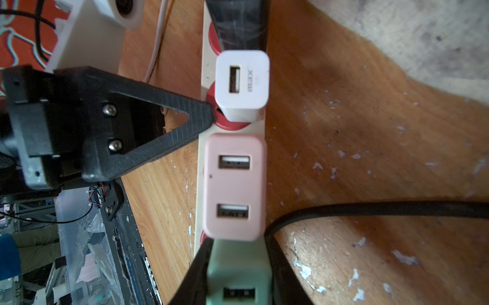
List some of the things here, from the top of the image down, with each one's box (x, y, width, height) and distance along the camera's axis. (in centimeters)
1. white cable: [143, 0, 25, 83], 23.1 cm
2. white usb charger: [215, 50, 55, 73], 6.9 cm
3. pink usb charger: [203, 133, 64, 108], 6.7 cm
4. green usb charger: [206, 237, 66, 68], 6.5 cm

